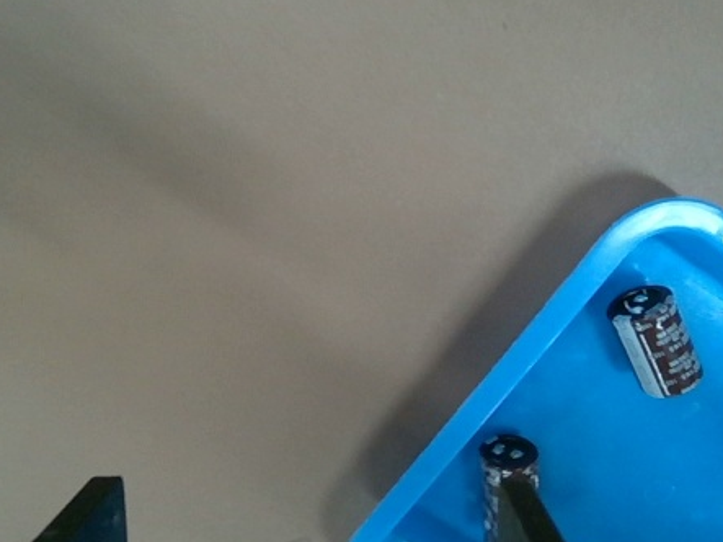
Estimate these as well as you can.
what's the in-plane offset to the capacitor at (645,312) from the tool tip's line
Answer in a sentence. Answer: Shift 14.1 cm right and 3.5 cm up.
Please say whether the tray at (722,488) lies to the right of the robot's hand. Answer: Yes.
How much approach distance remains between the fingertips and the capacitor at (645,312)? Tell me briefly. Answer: 12.0 cm ahead.
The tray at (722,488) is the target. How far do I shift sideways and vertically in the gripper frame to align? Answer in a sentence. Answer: It's 21.3 cm right and 7.1 cm down.
